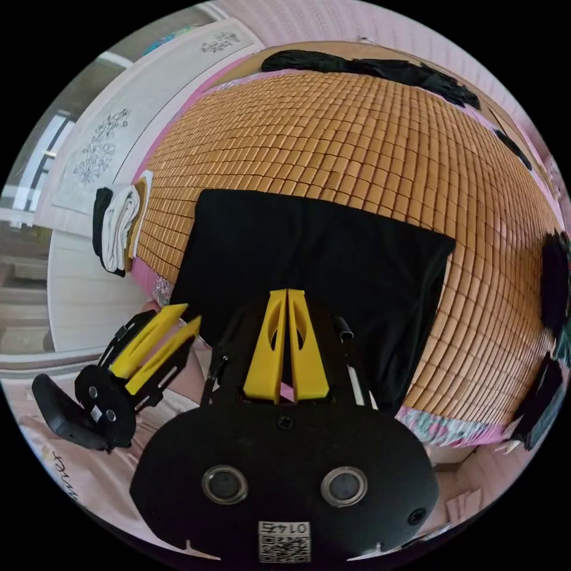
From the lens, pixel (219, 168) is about 30.1 centimetres away.
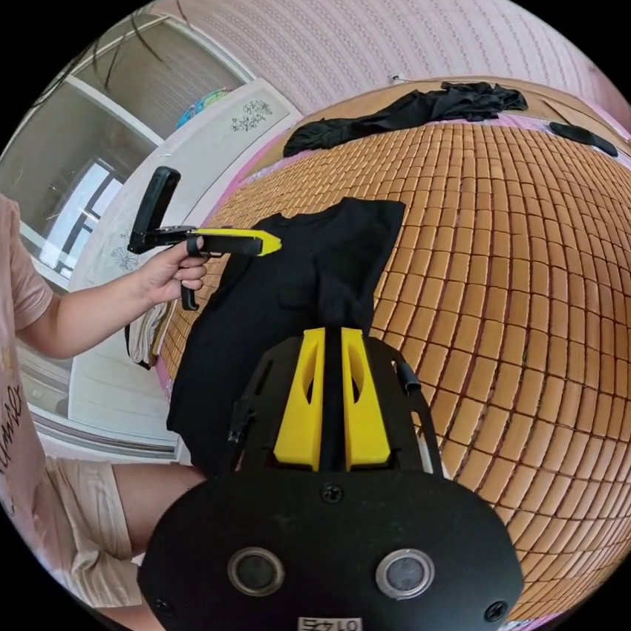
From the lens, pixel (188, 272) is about 24.9 centimetres away.
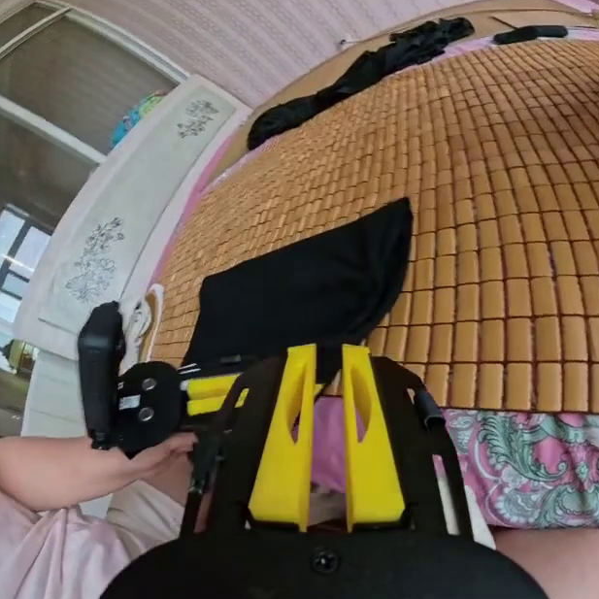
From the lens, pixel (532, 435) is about 13.2 centimetres away.
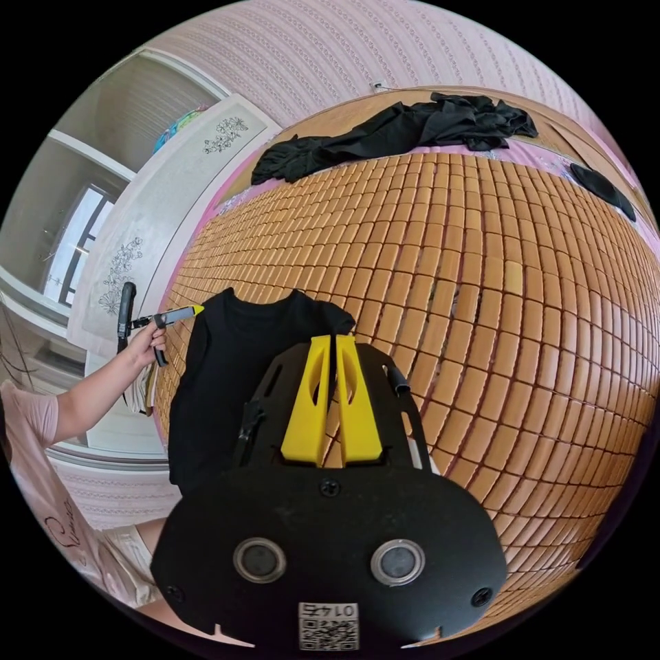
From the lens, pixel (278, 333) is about 25.6 centimetres away.
